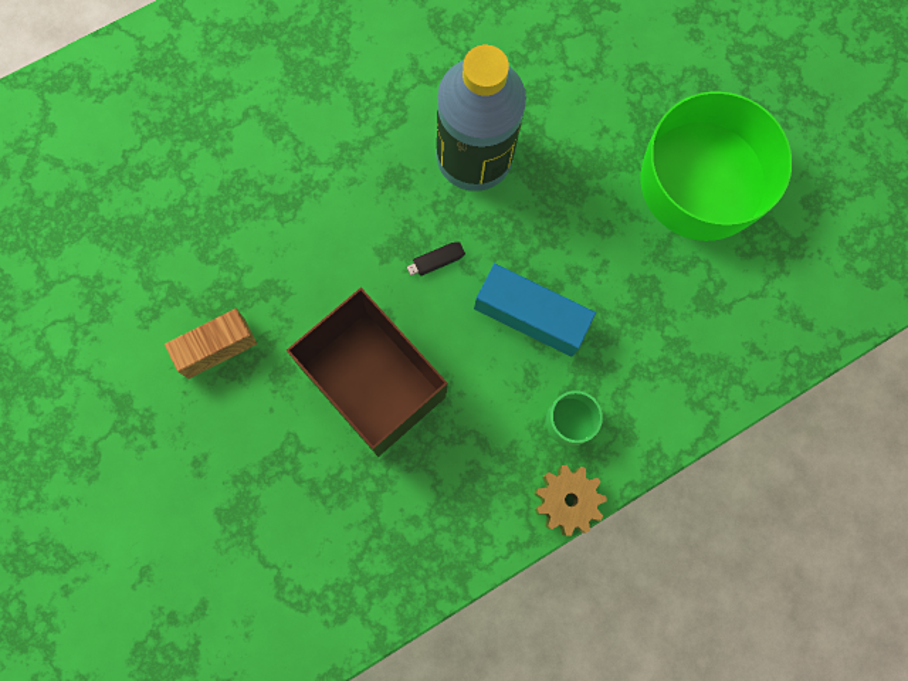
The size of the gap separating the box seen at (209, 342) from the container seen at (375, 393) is 37 millimetres.
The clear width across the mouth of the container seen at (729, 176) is 105 millimetres.
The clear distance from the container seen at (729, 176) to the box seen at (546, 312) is 100 millimetres.
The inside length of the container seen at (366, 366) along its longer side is 89 millimetres.
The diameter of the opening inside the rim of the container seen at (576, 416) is 35 millimetres.
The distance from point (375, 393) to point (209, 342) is 129 millimetres.
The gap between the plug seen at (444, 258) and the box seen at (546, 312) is 26 millimetres.
